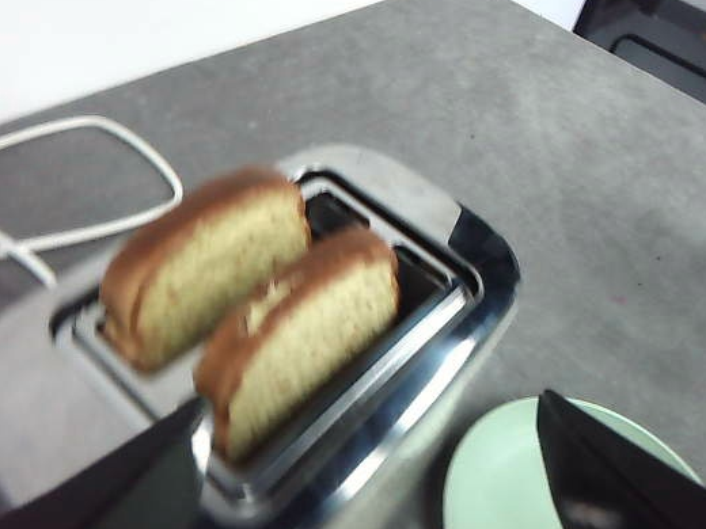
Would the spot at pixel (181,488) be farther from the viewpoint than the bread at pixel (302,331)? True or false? False
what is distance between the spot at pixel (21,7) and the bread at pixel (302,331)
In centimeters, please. 49 cm
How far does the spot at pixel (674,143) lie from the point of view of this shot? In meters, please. 0.81 m
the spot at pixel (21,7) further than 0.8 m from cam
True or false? False
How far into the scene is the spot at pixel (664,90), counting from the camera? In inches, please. 36 in
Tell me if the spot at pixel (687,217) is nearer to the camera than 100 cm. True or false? True
